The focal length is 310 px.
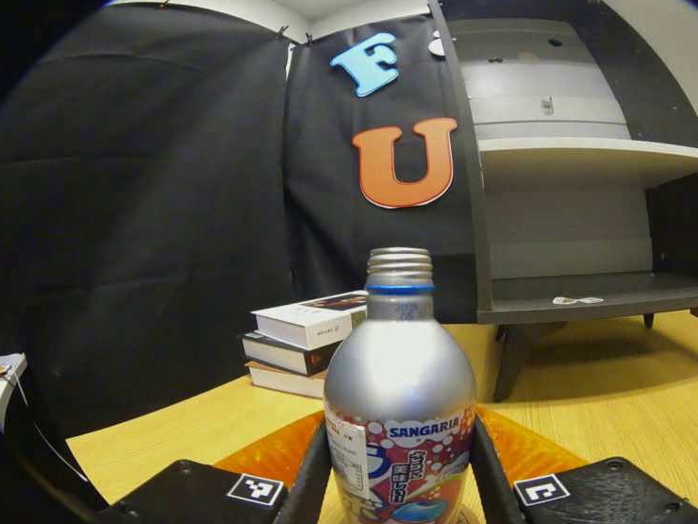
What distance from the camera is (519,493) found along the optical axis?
51mm

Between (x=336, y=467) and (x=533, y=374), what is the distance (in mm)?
362

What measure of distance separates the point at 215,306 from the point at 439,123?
0.801 m

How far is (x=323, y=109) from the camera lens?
871 mm

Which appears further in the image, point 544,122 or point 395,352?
point 544,122

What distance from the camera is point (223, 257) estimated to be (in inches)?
30.10

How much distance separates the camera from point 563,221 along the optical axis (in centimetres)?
42.3

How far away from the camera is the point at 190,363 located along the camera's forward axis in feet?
2.241

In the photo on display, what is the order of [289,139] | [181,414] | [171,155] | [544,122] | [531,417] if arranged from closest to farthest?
[531,417]
[181,414]
[544,122]
[171,155]
[289,139]

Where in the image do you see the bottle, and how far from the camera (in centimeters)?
[399, 408], 8.3 centimeters

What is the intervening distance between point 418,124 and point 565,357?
2.374 feet

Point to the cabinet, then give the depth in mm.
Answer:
(562,172), 310 mm

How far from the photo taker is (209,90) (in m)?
0.722

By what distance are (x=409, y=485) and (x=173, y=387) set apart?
803 millimetres

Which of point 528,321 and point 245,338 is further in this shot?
point 245,338

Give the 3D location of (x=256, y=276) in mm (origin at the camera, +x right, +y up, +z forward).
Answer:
(-262, -42, 819)

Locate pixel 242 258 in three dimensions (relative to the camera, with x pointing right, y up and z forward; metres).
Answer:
(-0.294, 0.014, 0.797)

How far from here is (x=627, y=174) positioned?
10.67 inches

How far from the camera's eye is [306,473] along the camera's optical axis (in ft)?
0.270

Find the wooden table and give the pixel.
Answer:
(656, 417)
